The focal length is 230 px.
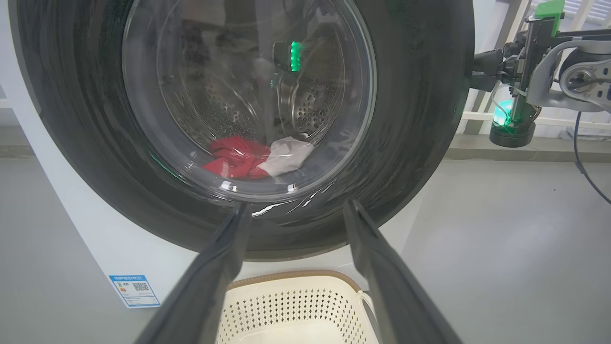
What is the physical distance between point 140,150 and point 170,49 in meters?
0.131

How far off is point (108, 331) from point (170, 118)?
464 millimetres

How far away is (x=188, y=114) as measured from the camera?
0.341 metres

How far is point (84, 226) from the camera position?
1.113ft

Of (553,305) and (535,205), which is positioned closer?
(553,305)

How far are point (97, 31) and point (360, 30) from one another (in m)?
0.274

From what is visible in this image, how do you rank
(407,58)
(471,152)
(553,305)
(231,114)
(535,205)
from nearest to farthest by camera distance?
(407,58), (231,114), (553,305), (535,205), (471,152)

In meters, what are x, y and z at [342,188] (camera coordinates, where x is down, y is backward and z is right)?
(0.032, -0.340, 0.055)

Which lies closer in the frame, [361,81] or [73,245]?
[361,81]

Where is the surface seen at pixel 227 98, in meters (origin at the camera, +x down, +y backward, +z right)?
(-0.105, -0.351, -0.118)

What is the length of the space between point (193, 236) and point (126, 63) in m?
0.237

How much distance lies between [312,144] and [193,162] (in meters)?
0.186

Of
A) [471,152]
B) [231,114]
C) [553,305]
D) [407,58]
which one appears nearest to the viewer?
[407,58]

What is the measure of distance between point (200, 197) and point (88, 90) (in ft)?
0.589

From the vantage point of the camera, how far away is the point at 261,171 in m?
0.384

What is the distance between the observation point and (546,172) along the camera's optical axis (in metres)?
1.153

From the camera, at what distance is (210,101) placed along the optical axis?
34.8 cm

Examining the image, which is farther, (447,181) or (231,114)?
(447,181)

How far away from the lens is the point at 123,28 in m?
0.229

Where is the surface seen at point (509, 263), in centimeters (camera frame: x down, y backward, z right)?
(28.0, -64.6, 59.0)

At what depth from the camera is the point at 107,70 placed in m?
0.240

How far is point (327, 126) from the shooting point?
0.363 m

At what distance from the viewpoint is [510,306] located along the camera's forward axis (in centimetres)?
53.3
